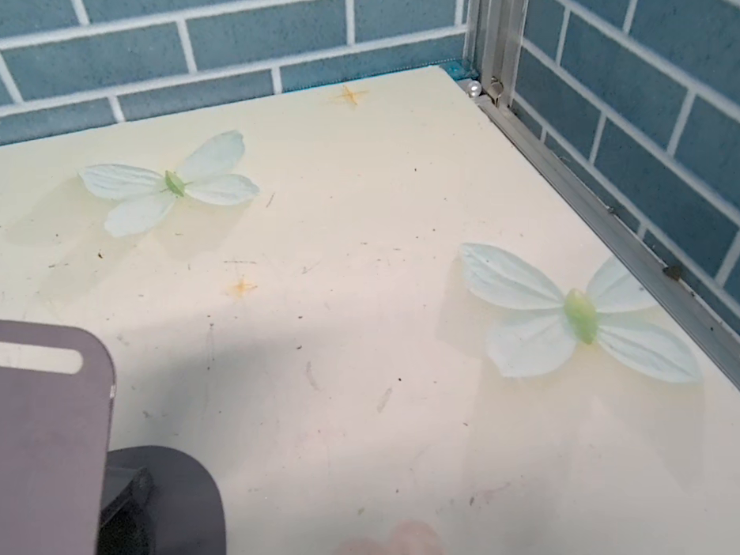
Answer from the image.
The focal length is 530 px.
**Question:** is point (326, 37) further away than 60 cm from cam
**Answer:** nope

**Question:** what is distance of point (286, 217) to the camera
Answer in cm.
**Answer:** around 30.6 cm

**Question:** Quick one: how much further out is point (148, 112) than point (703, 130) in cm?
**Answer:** around 12.7 cm

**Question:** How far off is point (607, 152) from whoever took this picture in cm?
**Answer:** around 37.8 cm

